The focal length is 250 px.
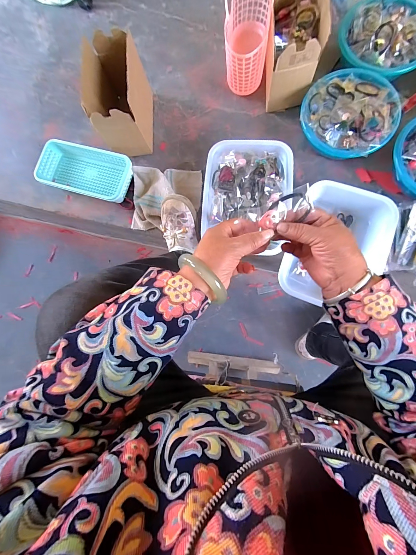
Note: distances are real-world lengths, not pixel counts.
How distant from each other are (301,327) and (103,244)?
73.0 cm

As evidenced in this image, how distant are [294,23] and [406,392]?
2.605 feet

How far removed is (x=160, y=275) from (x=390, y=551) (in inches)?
10.25

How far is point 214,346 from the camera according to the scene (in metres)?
0.837

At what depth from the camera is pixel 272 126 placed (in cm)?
71.1

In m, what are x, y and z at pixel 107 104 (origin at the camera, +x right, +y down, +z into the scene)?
(-0.269, -0.461, 0.676)

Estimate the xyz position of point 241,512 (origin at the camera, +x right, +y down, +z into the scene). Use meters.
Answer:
(0.019, 0.131, 0.141)

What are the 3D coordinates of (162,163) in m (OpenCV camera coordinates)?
(-0.132, -0.328, 0.732)

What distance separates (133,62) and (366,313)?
72.8 cm

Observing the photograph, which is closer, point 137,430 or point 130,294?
point 137,430

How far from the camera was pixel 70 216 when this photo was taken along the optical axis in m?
0.734

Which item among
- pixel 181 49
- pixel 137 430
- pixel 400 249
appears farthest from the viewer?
pixel 181 49

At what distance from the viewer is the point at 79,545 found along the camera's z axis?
143 mm

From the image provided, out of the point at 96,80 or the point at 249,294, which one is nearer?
the point at 96,80

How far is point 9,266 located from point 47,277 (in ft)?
0.498

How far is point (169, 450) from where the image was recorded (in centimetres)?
22.5

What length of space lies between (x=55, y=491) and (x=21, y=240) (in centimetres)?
99.0

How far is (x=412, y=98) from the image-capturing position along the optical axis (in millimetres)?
707

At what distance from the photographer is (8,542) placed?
15.5 cm

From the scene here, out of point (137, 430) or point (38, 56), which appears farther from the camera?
point (38, 56)

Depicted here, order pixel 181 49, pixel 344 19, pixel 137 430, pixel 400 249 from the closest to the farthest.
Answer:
pixel 137 430 < pixel 400 249 < pixel 344 19 < pixel 181 49

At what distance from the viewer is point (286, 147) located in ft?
2.042

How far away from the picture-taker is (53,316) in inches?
12.10
